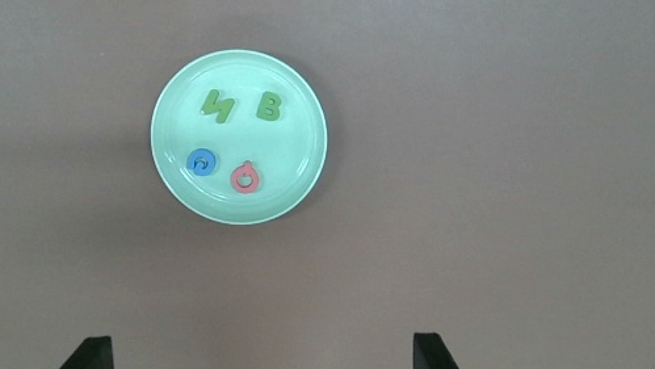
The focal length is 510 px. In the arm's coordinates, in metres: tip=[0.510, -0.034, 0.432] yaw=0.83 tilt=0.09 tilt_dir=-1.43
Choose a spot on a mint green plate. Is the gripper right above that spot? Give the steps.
Mint green plate: pixel (236, 122)
Going straight down, the gripper lands at: (304, 142)
Offset right in the picture ~ -0.078 m
Offset up in the picture ~ 0.023 m
Picture right, in the arm's axes = (cos(yaw), sin(yaw)) = (cos(0.83), sin(0.83)) = (0.675, 0.738)
Picture up, in the arm's axes = (-sin(yaw), cos(yaw)) = (-0.738, 0.675)
Move = offset right * picture right + offset up * picture up = -0.078 * (0.675, 0.738) + 0.023 * (-0.738, 0.675) = (-0.070, -0.042) m
New position = tip + move = (0.510, -0.034) + (-0.070, -0.042) = (0.440, -0.076) m
Distance to move = sqrt((-0.070)**2 + (-0.042)**2) = 0.082 m
Lined up (within 0.02 m)? 0.082 >= 0.02, so no
